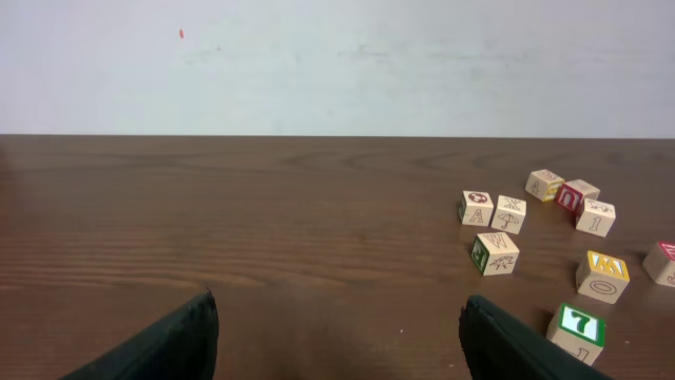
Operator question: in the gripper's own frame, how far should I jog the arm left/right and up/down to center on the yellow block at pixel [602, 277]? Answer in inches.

Right by 9.2 inches / down by 5.1 inches

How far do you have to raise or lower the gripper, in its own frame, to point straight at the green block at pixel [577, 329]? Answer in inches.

Down by 5.1 inches

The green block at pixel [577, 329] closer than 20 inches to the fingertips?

Yes

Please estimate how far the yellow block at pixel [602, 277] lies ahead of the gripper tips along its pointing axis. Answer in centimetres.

16.7 centimetres

